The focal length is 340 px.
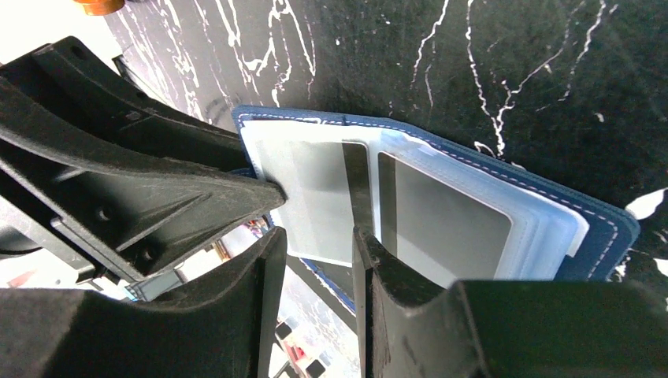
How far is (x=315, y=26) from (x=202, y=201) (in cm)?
9.4

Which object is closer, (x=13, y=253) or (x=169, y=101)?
(x=13, y=253)

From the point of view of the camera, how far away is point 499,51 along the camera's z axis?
0.089 metres

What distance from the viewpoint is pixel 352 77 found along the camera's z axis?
0.139 m

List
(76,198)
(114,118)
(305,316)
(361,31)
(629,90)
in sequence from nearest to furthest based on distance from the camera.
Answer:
(629,90)
(361,31)
(76,198)
(114,118)
(305,316)

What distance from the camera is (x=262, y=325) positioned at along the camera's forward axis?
102mm

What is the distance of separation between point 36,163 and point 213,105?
7.05 inches

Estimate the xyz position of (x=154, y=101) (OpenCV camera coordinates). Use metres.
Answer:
(-0.095, -0.048, 0.179)

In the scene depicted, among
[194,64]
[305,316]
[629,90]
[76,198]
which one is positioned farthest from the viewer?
[305,316]

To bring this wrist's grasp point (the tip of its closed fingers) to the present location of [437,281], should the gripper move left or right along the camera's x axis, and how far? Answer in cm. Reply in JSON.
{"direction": "right", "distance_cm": 5.3}

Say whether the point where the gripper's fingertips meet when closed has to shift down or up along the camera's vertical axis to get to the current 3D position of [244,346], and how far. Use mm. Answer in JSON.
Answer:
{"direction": "down", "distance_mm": 20}

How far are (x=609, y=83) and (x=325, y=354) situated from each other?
591 mm

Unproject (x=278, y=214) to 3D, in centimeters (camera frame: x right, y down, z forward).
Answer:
(-3.1, 1.2, 18.9)

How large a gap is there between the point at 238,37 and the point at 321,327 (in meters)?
0.378

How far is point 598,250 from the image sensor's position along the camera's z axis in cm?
9.2

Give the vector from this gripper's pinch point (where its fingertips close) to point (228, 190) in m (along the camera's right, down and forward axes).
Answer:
(-0.043, -0.018, 0.012)

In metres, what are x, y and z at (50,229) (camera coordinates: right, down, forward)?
(-0.122, 0.016, 0.144)

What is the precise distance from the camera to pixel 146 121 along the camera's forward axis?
170 mm

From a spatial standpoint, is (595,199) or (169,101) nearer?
(595,199)

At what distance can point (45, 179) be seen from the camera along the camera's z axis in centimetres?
13.2

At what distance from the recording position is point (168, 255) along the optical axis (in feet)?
0.568

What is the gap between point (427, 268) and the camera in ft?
0.491

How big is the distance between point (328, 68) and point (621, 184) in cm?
11.0

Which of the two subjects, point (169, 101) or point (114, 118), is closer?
point (114, 118)

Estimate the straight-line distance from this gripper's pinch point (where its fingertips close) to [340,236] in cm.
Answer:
3.8

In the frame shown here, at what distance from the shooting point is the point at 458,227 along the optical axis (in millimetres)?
122
